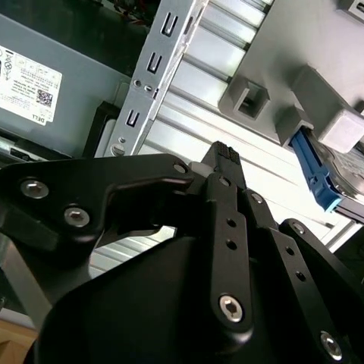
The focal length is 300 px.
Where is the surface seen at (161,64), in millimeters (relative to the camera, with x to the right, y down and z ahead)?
(-12, -67, 171)

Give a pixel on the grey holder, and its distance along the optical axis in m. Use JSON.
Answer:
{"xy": [302, 44], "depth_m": 0.305}

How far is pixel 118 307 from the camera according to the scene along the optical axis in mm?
62

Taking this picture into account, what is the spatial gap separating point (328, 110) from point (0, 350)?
1.145 meters

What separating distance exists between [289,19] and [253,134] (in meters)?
0.133

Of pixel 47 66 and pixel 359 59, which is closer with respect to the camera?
pixel 47 66

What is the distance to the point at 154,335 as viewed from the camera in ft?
0.197

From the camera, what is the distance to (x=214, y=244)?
81 mm

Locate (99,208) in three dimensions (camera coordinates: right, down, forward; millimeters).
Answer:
(-21, 7, 79)

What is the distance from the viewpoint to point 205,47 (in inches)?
12.70

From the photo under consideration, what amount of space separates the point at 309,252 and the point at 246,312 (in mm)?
54

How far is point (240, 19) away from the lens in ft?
0.995

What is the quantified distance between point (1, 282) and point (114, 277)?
0.120ft

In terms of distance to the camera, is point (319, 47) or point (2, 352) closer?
point (319, 47)

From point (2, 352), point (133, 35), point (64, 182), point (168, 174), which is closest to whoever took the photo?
point (64, 182)

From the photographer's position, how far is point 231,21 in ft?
1.002

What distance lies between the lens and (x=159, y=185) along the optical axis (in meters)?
0.104

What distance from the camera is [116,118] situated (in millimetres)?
197
